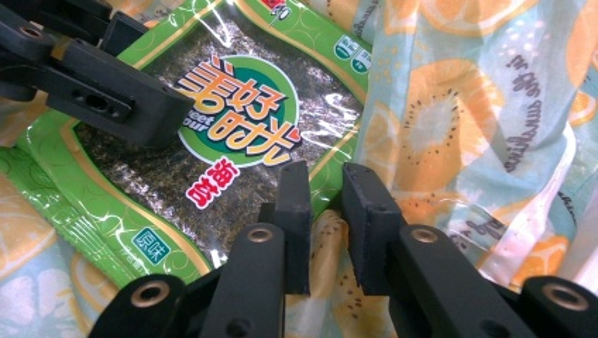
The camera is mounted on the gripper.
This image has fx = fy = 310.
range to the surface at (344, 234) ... 87 millimeters
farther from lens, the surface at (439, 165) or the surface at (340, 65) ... the surface at (340, 65)
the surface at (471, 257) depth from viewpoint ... 76 millimeters
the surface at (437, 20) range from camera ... 96 millimeters
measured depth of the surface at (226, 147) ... 121 millimeters
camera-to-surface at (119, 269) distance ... 103 millimeters
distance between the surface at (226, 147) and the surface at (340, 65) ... 59 millimeters
